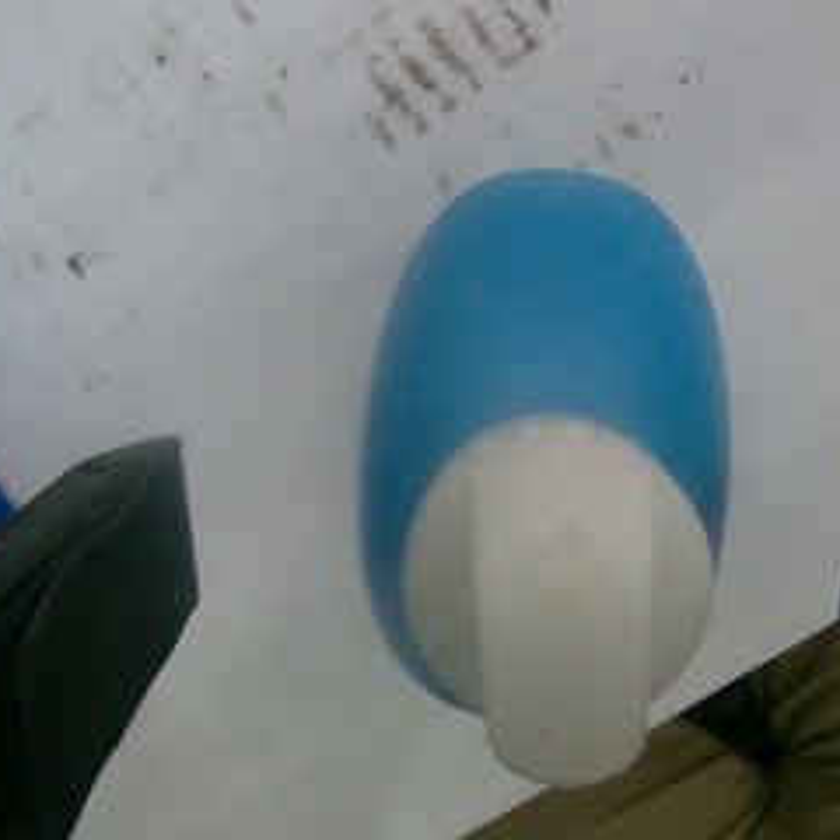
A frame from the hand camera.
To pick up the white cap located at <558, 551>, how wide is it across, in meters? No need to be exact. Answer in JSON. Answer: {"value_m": 0.03}
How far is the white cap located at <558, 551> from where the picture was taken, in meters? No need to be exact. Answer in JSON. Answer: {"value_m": 0.07}
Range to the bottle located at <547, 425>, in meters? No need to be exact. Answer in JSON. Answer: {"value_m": 0.08}
